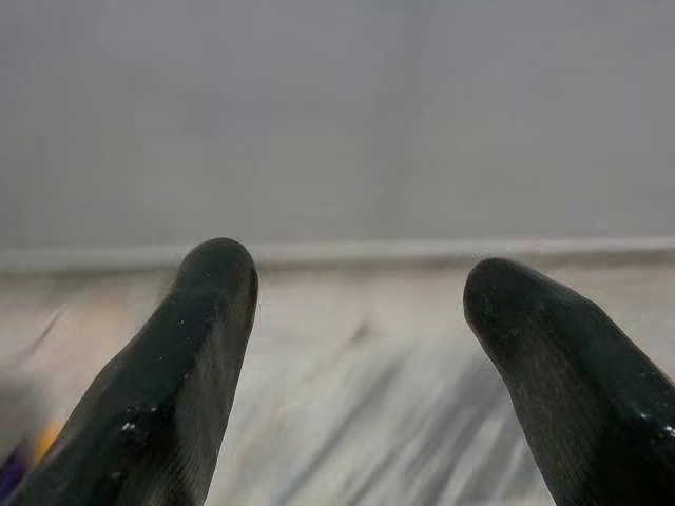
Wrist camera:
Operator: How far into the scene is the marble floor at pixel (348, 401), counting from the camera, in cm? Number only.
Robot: 80.3
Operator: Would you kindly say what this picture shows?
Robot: The picture shows two dark gripper fingers held apart in front of a pale, streaked surface and a plain grey surface beyond it.
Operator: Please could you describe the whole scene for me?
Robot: Two dark, shiny gripper fingers reach in from the bottom of the view with an open gap between them. Behind them is a blurry whitish surface with grey streaks, which meets a plain grey surface along a pale edge. A small patch of orange and purple can be seen at the lower left.
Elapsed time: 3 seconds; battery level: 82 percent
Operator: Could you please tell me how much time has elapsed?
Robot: The elapsed time is 3 seconds.
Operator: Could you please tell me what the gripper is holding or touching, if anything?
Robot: The gripper does not appear to be holding anything between its fingers.
